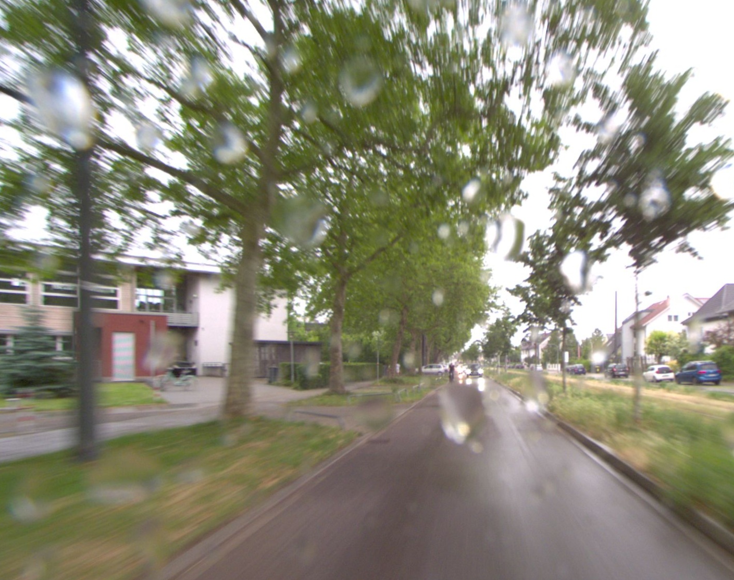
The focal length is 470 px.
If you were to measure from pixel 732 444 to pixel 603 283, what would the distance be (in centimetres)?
1018

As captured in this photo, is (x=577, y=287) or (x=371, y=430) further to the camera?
(x=577, y=287)

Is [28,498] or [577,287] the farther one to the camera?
[577,287]

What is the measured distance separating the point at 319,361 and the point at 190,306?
1301 centimetres

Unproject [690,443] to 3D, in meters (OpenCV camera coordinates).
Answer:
(4.92, 2.28, 6.10)

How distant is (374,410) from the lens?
53.2 feet

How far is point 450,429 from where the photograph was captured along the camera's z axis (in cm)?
1128

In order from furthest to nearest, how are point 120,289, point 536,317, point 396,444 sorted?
point 120,289
point 536,317
point 396,444

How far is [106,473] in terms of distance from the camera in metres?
7.44

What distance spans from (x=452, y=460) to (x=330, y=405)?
1046 cm

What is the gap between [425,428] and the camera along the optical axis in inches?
462

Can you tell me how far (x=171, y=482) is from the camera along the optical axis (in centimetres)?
671

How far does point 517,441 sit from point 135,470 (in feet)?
21.5

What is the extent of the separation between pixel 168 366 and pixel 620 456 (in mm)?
29487

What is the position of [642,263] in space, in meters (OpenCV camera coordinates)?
(5.05, -0.55, 7.97)

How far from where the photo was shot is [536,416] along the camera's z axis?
1316 cm

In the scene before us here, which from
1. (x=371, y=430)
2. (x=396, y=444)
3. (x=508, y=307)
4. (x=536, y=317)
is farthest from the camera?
(x=508, y=307)

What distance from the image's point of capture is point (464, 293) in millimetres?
30821

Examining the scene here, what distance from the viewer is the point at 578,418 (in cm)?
986

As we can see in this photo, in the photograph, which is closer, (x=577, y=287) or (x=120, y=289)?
(x=577, y=287)

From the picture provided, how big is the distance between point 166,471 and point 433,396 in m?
16.3

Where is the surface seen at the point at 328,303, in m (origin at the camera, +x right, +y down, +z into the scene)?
(-1.78, 0.84, 27.63)

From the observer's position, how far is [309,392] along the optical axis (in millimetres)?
26373
